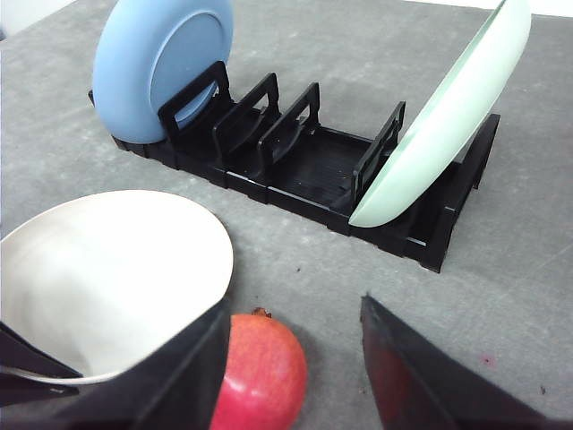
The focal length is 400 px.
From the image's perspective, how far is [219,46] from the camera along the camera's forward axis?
0.444 metres

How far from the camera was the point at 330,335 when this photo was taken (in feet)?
1.030

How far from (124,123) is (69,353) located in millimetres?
208

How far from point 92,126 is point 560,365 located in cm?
56.3

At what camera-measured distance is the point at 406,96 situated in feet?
1.638

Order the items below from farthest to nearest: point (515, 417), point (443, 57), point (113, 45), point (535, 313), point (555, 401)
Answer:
point (443, 57) → point (113, 45) → point (535, 313) → point (555, 401) → point (515, 417)

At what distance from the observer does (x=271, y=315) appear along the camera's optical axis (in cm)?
33.1

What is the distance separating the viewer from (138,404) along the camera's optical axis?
0.233 ft

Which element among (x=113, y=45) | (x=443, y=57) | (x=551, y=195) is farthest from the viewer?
(x=443, y=57)

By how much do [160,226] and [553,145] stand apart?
0.404 metres

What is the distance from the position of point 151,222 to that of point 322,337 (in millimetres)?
202

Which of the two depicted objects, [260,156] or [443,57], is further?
[443,57]

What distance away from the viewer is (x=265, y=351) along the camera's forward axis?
240 millimetres

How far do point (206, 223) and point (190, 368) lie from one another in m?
0.300

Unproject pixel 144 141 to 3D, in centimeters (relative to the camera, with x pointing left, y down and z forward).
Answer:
(15.9, -7.7, 43.2)

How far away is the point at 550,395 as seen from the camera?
0.882 ft

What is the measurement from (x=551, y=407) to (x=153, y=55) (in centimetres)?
40.6

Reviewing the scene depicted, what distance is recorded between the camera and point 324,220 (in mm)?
378

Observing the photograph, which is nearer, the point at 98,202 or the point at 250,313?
the point at 250,313

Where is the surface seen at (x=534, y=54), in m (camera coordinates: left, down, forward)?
(-0.309, -0.206, 0.524)

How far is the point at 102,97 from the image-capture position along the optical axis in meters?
0.357

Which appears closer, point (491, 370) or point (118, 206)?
point (491, 370)

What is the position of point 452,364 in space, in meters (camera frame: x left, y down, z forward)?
(-0.033, 0.031, 0.085)
